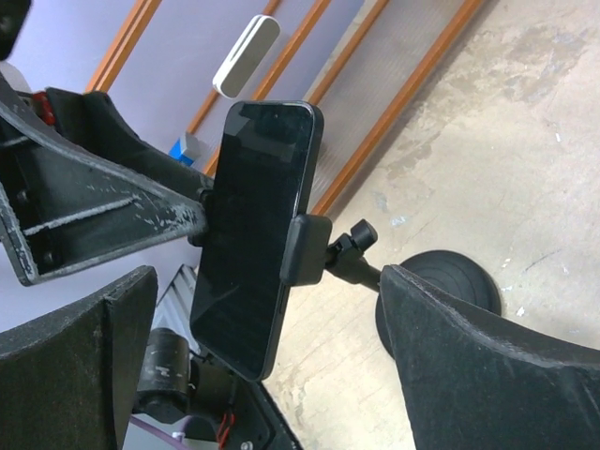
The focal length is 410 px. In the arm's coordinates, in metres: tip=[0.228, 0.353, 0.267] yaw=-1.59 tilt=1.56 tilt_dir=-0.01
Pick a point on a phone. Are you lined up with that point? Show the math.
Phone: at (257, 216)
Where the gripper would land, going straight down: (528, 402)
Error right in the picture ≈ -0.031 m
Error up in the picture ≈ 0.058 m
Picture right, in the arm's axes = (cos(yaw), sin(yaw)) = (cos(-1.59), sin(-1.59)) = (-0.019, -1.000)
Picture up, in the arm's axes = (-sin(yaw), cos(yaw)) = (1.000, -0.019)
Move = error right × picture right + error up × picture up = -0.031 × (-0.019, -1.000) + 0.058 × (1.000, -0.019) = (0.059, 0.030) m
Target = tip + move = (0.228, 0.353) + (0.059, 0.030) = (0.287, 0.383) m
Length of the move = √(0.059² + 0.030²) = 0.066 m
Lined up (within 0.02 m)? 0.066 ≥ 0.02, so no
